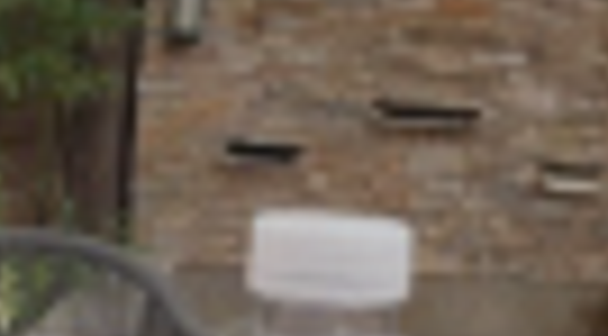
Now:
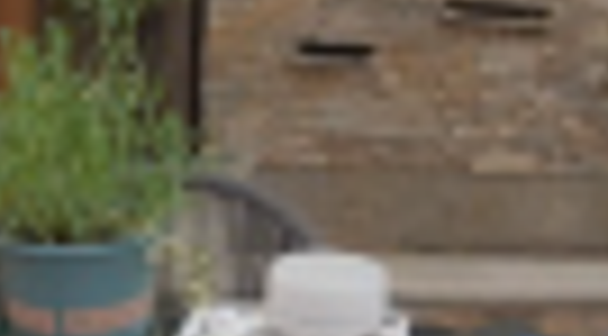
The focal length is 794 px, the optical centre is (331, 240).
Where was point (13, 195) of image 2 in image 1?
out of view
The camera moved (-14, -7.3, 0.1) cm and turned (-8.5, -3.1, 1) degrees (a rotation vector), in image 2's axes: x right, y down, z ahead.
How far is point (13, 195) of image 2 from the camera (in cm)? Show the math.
In image 1: out of view, so can't triangulate
Estimated depth ≈ 59.8 cm
